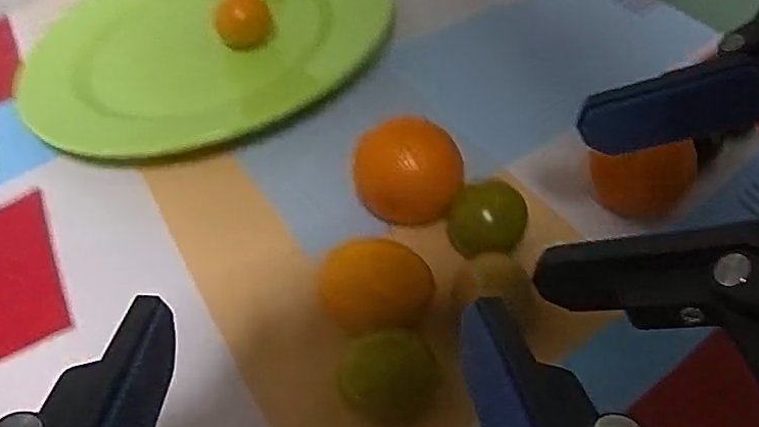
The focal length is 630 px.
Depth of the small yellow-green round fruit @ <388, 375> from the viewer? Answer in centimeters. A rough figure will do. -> 16 cm.
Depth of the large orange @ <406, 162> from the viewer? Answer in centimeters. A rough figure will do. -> 21 cm.
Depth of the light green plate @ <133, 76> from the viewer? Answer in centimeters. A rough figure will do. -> 34 cm.
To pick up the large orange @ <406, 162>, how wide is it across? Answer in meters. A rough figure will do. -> 0.04 m.
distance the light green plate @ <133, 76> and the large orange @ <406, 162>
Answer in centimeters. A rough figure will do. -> 19 cm.
